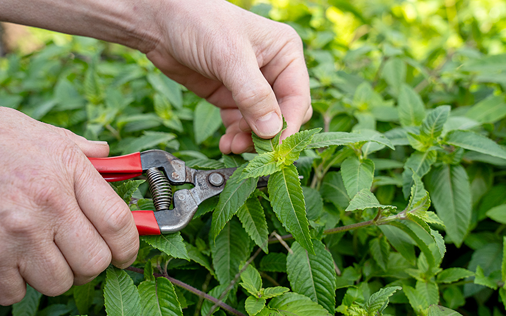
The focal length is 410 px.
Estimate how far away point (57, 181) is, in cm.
27.4
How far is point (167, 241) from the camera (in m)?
0.32
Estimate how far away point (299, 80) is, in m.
0.41
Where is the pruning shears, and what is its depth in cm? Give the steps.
Position in the image: (161, 187)
Opposite edges: (91, 161), (265, 185)
Apparent size = sqrt((265 - 91)^2 + (185 - 161)^2) = 176 px
Actual size: about 14.8 cm
Depth = focal length * actual size / apparent size = 410 * 14.8 / 176 = 34.5 cm
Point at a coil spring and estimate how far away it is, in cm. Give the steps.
Position in the image: (159, 188)
Opposite edges: (153, 168), (165, 209)
Apparent size = sqrt((165 - 153)^2 + (209 - 168)^2) = 43 px
Actual size: about 3.5 cm
Depth = focal length * actual size / apparent size = 410 * 3.5 / 43 = 33.4 cm
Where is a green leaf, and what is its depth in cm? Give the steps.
Position in the image: (290, 204)
Opposite edges: (280, 170), (310, 252)
Apparent size = sqrt((310 - 280)^2 + (252 - 170)^2) = 87 px
Actual size: about 6.6 cm
Depth = focal length * actual size / apparent size = 410 * 6.6 / 87 = 31.1 cm
